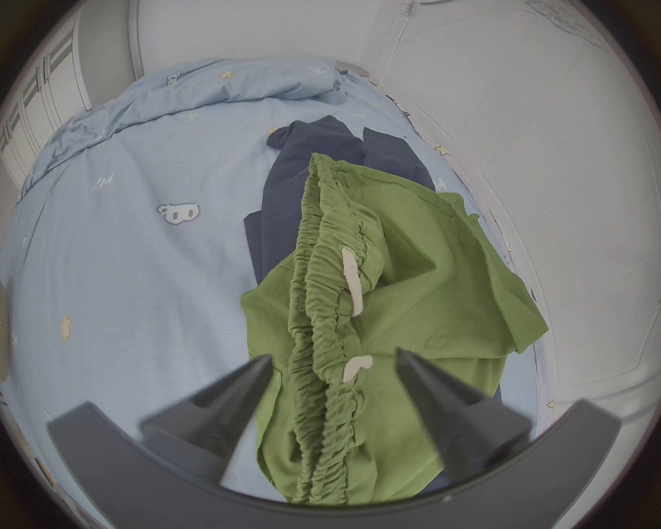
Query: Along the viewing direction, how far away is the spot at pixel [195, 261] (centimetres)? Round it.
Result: 15
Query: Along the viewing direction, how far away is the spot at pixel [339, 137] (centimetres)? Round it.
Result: 22
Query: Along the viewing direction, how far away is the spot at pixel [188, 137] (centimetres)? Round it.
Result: 22
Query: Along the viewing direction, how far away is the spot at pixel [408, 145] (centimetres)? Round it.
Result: 32
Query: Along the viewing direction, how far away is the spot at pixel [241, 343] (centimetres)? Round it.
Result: 14
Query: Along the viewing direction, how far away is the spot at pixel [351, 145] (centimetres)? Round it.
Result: 23
